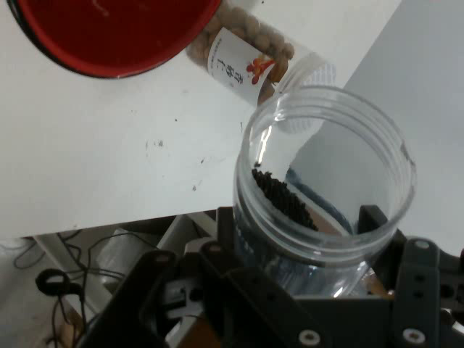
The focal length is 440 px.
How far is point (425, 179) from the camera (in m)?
0.895
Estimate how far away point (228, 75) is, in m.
0.367
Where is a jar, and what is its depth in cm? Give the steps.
Location: (247, 54)
Edges: (241, 96), (280, 33)
Span in pixels = √((280 − 241)² + (96 − 33)²) = 74 px
True span ≈ 6.0 cm
Depth = focal length × true span ÷ span in pixels = 440 × 6.0 ÷ 74 = 35.7 cm
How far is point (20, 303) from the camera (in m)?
1.274
